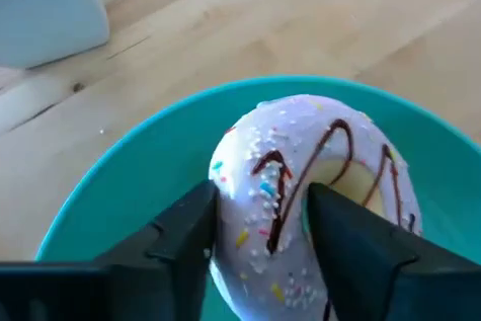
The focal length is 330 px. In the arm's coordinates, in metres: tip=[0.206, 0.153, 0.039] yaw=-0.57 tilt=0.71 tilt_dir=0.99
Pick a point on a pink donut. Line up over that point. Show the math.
Pink donut: at (302, 137)
Going straight down, the gripper lands at: (268, 199)
Offset right in the picture ≈ 0.009 m
Offset up in the picture ≈ 0.015 m
Picture right, in the arm's axes = (cos(yaw), sin(yaw)) = (cos(-0.57), sin(-0.57)) = (0.842, -0.540)
Picture up, in the arm's axes = (-sin(yaw), cos(yaw)) = (0.540, 0.842)
Move = offset right * picture right + offset up * picture up = 0.009 * (0.842, -0.540) + 0.015 * (0.540, 0.842) = (0.016, 0.008) m
New position = tip + move = (0.206, 0.153) + (0.016, 0.008) = (0.222, 0.161) m
Distance to move = sqrt(0.016^2 + 0.008^2) = 0.018 m
Lined up before the move (within 0.02 m)? 0.018 < 0.02, so yes
